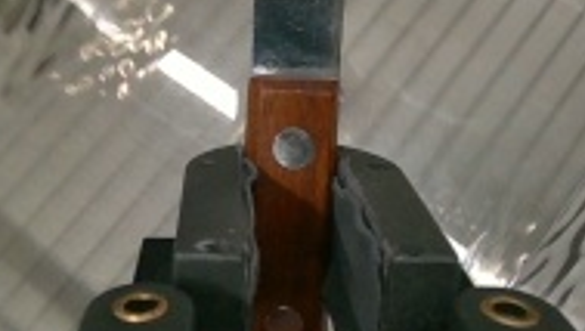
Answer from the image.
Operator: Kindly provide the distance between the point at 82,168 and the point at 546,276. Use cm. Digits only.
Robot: 13.2
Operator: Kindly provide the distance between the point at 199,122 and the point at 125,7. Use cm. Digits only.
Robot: 4.5
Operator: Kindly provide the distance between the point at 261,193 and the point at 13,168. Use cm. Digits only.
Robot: 12.7
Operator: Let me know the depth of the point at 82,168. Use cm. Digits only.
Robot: 19.4
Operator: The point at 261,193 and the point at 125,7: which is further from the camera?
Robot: point at 125,7
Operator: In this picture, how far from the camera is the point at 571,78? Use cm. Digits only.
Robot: 21.6
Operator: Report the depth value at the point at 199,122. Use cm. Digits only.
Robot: 20.1
